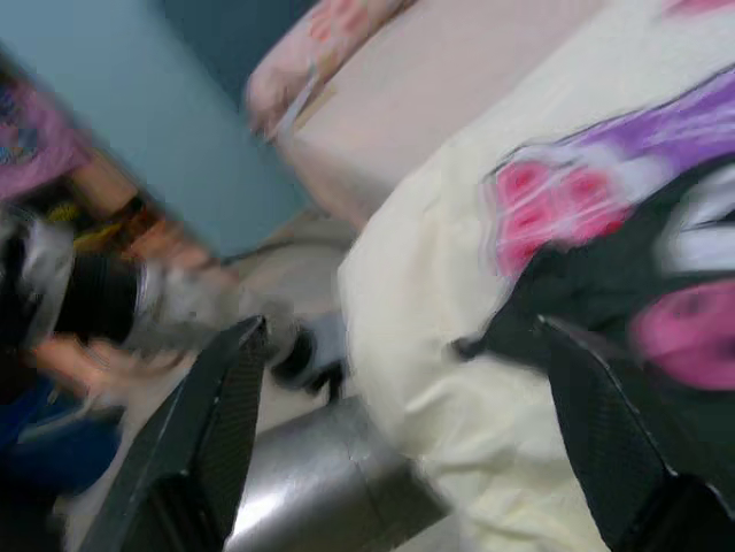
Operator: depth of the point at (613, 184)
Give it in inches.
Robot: 7.3 in
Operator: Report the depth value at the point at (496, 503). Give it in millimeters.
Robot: 164 mm
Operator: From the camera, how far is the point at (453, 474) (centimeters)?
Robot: 18.1 cm
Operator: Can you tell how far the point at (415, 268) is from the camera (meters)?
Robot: 0.252 m
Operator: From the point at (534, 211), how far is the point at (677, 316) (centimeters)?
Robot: 9.3 cm
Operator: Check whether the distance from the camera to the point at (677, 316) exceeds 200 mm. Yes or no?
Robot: no
